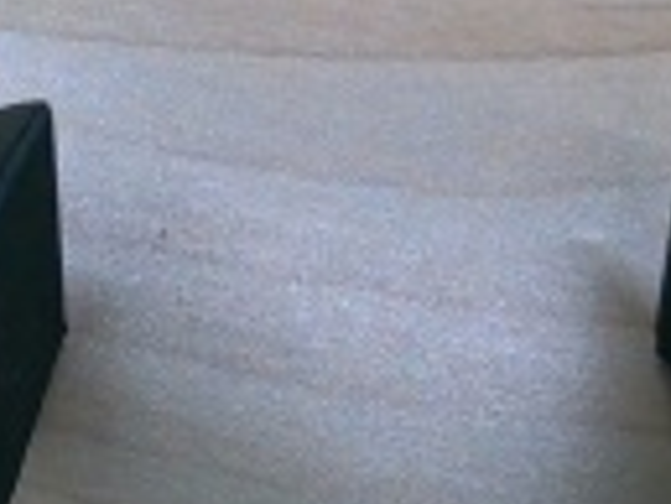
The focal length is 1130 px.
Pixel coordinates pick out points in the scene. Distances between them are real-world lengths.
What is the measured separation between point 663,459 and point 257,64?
5.6cm

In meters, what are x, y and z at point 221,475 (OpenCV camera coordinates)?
(-0.010, 0.020, 0.103)

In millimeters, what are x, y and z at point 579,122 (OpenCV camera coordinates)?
(26, -14, 120)

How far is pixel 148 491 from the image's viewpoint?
10.2 centimetres

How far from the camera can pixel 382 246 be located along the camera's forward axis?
0.370 ft

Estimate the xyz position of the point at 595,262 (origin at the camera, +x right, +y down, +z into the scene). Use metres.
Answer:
(0.025, 0.001, 0.114)

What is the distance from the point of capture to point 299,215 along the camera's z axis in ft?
0.37

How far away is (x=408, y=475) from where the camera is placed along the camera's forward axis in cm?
10.4

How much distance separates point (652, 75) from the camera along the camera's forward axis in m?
0.12

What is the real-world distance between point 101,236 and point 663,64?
2.48 inches

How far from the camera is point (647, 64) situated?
124 millimetres

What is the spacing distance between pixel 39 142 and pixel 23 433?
2.3 cm

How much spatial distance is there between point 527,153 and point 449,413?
29 millimetres

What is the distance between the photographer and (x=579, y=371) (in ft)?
0.36

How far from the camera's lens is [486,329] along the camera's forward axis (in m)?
0.11

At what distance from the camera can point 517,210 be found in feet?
0.38
